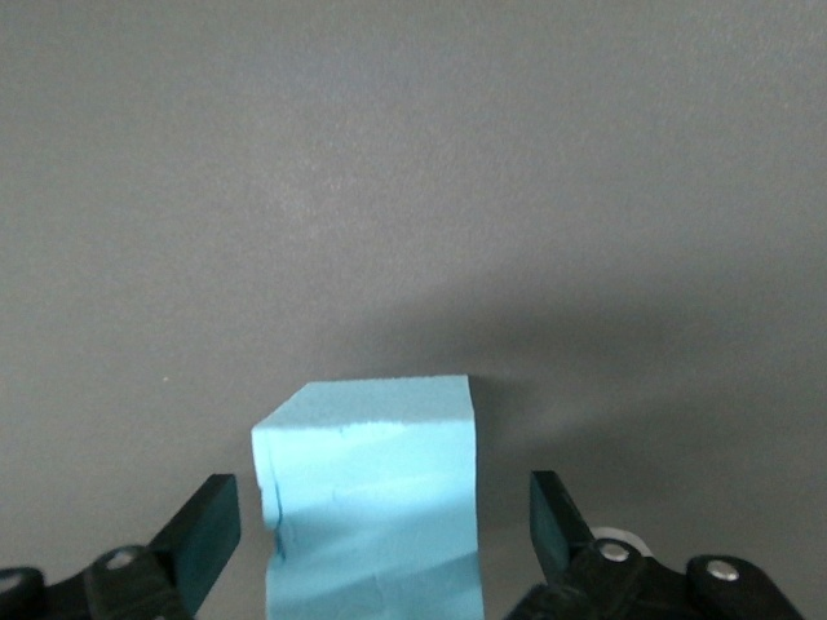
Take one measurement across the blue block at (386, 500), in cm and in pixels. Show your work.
Real span: about 5.4 cm
Edges: (263, 506), (476, 497)
Apparent span = sqrt((476 - 263)^2 + (506 - 497)^2) = 213 px
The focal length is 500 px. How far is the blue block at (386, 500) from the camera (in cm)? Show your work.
Depth = focal length * real span / apparent span = 500 * 5.4 / 213 = 12.7 cm
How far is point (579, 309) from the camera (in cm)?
17.4
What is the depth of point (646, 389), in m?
0.175
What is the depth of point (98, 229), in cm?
18.0
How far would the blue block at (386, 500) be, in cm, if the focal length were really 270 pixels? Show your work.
Depth = focal length * real span / apparent span = 270 * 5.4 / 213 = 6.8 cm
